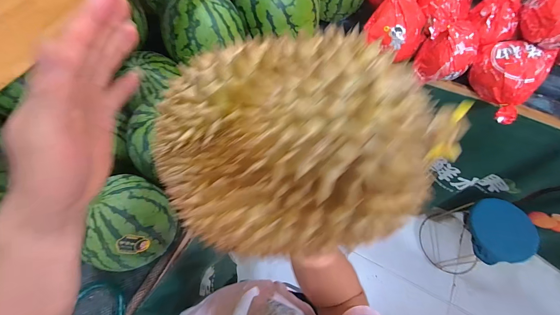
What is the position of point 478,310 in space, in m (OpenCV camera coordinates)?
(1.159, 0.894, 1.452)

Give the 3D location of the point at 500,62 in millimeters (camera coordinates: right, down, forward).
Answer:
(713, -309, 806)

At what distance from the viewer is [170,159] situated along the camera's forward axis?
208mm

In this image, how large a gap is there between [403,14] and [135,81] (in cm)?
87.1

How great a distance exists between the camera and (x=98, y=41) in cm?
18.7

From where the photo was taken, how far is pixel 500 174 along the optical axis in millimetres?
1250

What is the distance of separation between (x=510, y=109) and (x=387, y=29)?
48.4cm

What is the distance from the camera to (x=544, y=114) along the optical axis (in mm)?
896

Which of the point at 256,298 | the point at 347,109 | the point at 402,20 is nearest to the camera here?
the point at 347,109

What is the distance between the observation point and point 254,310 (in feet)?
1.308

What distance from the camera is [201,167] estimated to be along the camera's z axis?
0.628 feet

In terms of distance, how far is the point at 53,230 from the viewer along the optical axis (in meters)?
0.196

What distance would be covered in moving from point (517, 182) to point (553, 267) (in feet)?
2.918

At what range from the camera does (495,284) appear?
1.530m

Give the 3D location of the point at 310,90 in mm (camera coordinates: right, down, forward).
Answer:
(16, -36, 133)

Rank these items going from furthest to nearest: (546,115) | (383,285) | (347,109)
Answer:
(383,285) > (546,115) > (347,109)

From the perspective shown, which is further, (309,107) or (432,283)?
(432,283)

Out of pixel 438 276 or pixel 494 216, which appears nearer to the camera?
pixel 494 216

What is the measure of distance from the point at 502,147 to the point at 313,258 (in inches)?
50.02

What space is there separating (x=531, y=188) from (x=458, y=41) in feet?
3.133

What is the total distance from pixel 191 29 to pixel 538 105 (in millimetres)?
1197

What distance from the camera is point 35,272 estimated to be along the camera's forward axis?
0.684 feet

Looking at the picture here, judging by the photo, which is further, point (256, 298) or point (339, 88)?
point (256, 298)
